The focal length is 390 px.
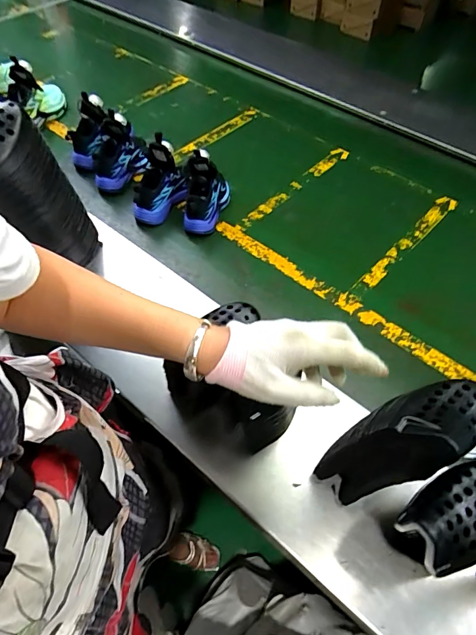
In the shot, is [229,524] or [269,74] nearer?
[229,524]

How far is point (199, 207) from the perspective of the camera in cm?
81.7

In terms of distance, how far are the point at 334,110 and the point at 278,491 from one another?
1.121 meters

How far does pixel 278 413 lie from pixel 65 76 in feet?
4.390

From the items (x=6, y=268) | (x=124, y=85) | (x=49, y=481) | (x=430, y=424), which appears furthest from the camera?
(x=124, y=85)

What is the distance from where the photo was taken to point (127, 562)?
467mm

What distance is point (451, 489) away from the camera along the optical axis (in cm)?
34.6

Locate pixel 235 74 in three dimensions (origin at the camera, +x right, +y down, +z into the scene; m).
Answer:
(-0.004, -0.785, 1.390)

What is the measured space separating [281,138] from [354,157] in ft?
0.697

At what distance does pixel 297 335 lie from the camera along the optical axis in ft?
1.055

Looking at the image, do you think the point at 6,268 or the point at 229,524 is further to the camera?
the point at 229,524

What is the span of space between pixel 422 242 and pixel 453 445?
0.627m

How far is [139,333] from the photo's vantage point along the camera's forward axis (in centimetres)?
34.1

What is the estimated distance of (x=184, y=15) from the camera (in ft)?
5.100

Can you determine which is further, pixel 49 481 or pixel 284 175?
pixel 284 175

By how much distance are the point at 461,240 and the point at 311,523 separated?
0.693 m

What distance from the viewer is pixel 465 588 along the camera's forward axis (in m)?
0.440

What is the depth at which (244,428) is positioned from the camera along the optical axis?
572 mm

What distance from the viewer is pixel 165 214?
910mm

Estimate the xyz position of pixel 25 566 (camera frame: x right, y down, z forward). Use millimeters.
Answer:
(-143, 168, 247)

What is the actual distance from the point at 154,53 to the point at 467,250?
135.8 centimetres

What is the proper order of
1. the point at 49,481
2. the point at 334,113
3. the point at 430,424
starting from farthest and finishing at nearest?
the point at 334,113
the point at 430,424
the point at 49,481

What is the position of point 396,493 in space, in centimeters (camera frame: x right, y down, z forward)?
(21.1, 23.6, 48.8)
